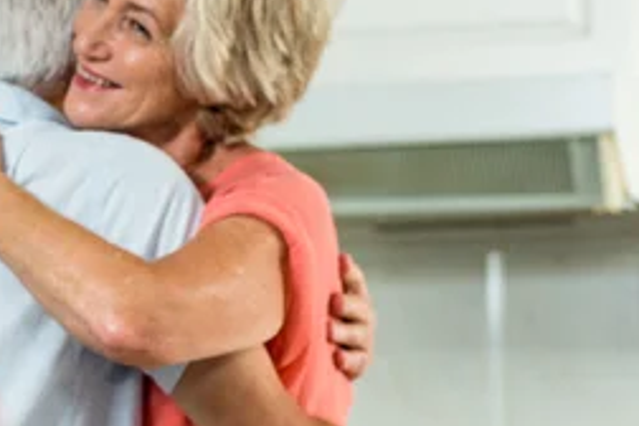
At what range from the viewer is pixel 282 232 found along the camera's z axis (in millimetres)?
2010

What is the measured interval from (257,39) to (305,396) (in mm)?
302

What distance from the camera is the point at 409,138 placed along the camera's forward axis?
3.49 metres

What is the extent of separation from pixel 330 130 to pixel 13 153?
5.09 ft

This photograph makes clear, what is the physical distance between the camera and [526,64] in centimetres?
350

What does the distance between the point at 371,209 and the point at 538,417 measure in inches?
18.9

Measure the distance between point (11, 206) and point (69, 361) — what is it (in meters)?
0.14

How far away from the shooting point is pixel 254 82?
2.10 metres

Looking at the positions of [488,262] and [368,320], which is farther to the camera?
[488,262]

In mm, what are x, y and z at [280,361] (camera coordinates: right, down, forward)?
(-32, 123, 2087)

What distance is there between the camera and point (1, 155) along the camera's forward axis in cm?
198

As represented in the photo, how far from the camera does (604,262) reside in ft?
12.8

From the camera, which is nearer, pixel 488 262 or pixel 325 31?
pixel 325 31

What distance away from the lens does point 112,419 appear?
200 cm

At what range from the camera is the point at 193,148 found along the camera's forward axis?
2.18 meters

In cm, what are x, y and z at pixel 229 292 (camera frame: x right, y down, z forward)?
(-7, 6, 192)

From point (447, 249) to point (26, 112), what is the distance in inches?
78.1

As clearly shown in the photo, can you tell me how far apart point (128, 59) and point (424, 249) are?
6.25 ft

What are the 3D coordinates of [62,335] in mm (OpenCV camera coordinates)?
(-200, 95, 1942)

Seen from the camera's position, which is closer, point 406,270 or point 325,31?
point 325,31

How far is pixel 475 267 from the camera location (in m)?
3.95
